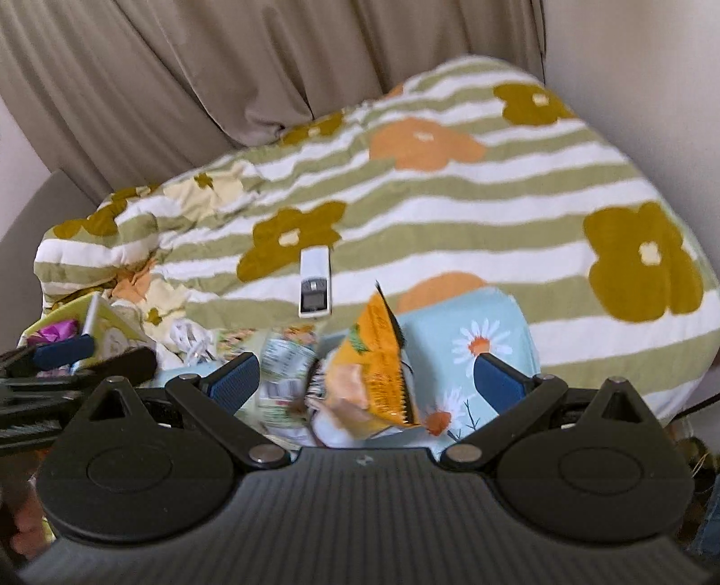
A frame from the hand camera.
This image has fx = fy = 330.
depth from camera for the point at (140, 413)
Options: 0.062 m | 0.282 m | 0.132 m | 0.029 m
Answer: 0.062 m
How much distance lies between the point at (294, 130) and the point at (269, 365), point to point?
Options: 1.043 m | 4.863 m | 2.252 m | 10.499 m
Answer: 1.043 m
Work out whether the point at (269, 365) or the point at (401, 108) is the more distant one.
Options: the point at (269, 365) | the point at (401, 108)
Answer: the point at (401, 108)
